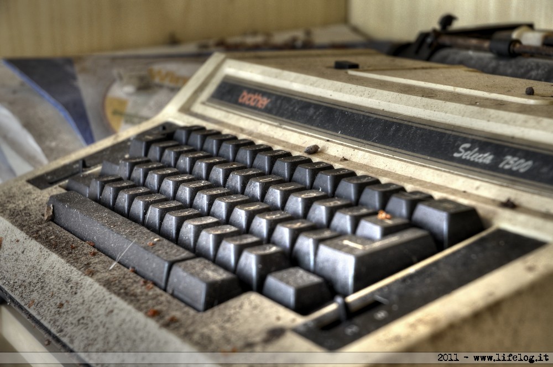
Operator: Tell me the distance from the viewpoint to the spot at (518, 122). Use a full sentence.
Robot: The camera is separated from the spot at (518, 122) by 0.591 metres.
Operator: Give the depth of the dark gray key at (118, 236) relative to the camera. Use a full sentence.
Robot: Seen from the camera, the dark gray key at (118, 236) lies at a depth of 0.604 metres.
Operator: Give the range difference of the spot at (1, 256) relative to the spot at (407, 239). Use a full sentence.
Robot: How much farther the spot at (1, 256) is than the spot at (407, 239) from the camera: 0.122 metres.
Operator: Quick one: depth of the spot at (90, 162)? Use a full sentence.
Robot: Relative to the camera, the spot at (90, 162) sits at a depth of 0.775 metres.
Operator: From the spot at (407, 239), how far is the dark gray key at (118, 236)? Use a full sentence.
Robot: The Euclidean distance from the spot at (407, 239) to the dark gray key at (118, 236) measures 0.187 metres.
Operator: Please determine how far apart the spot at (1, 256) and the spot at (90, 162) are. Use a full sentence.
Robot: From the spot at (1, 256) to the spot at (90, 162) it is 0.141 metres.
